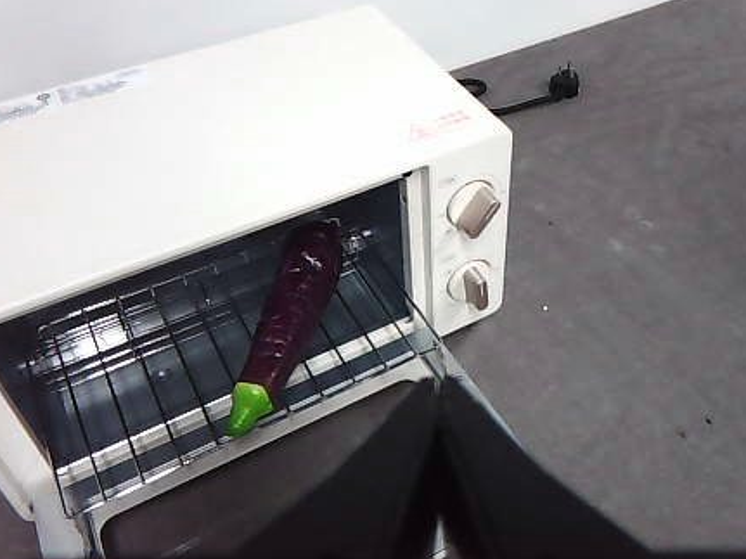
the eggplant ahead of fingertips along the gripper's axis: 38.3 centimeters.
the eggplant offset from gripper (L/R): Left: 8.9 centimeters.
